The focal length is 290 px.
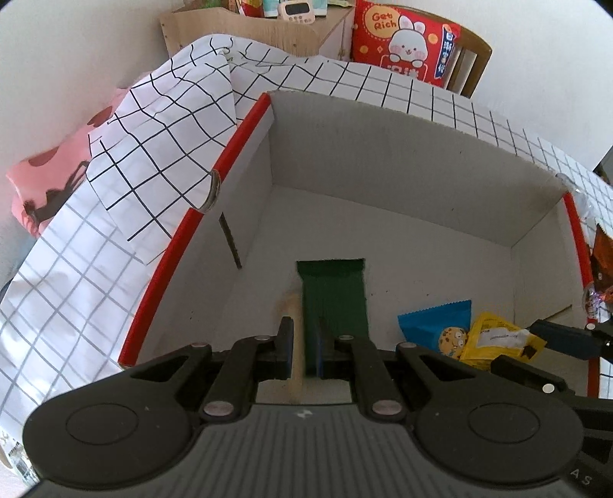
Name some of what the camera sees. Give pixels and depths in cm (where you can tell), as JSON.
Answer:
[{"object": "pale stick snack", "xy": [298, 341]}, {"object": "cardboard box", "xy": [402, 161], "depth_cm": 22.4}, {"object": "yellow packet", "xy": [494, 341]}, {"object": "dark green bar", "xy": [332, 295], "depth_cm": 22.6}, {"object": "blue cookie packet", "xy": [437, 324], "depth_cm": 19.4}]

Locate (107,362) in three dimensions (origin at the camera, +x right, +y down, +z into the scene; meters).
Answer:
(-0.173, 0.095, 0.196)

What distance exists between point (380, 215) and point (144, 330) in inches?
9.01

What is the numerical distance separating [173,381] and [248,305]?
0.162 meters

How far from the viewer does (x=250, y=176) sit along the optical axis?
0.210 m

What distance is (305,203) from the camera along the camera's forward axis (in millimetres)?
275

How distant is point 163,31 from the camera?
41.6cm

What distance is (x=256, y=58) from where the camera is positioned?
42.5 cm

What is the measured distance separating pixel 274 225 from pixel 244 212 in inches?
2.05

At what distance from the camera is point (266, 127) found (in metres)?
0.201

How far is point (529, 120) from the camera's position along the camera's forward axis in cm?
82.6

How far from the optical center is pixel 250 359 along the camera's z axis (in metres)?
0.084

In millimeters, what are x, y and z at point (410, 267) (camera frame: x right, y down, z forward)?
(96, 11, 248)

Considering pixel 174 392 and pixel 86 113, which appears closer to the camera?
pixel 174 392

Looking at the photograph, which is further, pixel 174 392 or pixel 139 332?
pixel 139 332

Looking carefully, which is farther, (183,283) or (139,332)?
(183,283)

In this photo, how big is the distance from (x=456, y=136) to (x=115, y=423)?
252mm

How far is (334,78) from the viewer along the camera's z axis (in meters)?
0.399
